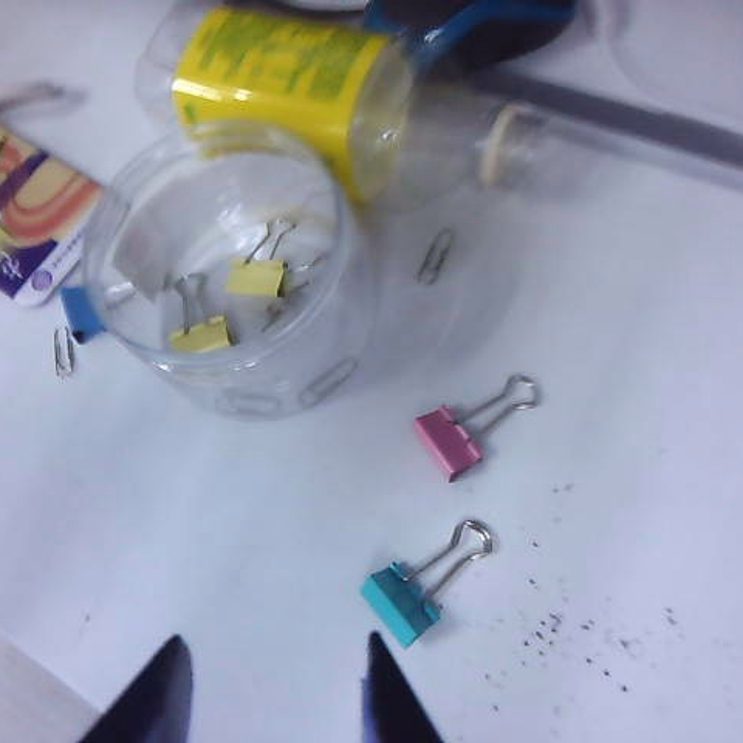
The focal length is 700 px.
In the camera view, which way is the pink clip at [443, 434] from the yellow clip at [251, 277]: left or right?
right
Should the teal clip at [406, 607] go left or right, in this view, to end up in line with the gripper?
left
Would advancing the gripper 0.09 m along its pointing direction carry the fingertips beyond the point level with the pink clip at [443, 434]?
no
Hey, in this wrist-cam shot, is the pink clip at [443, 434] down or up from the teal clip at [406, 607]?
up
